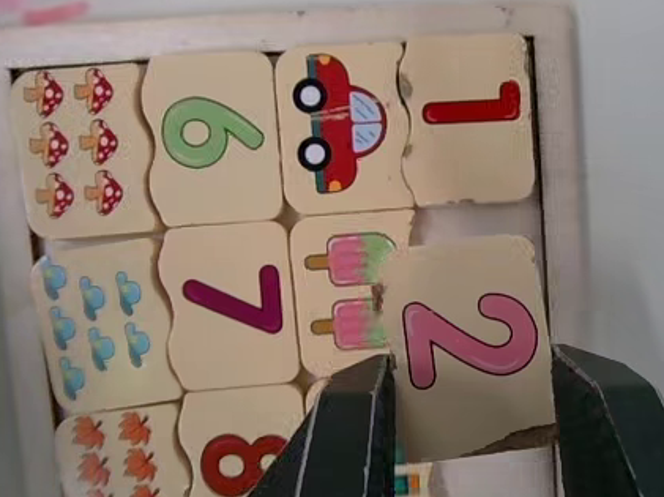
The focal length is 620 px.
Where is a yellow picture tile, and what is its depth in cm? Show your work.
Location: (210, 103)
Opposite edges: (205, 54), (218, 223)
Span in the image = √((218 − 205)² + (223 − 54)²) = 169 px
Physical span ≈ 3.5 cm
Distance = focal length × physical span / span in the image = 620 × 3.5 / 169 = 12.8 cm
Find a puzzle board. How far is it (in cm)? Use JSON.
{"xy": [70, 161], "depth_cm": 12.8}
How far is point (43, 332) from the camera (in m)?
0.132
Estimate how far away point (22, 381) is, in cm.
13.5
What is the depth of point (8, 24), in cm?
12.7
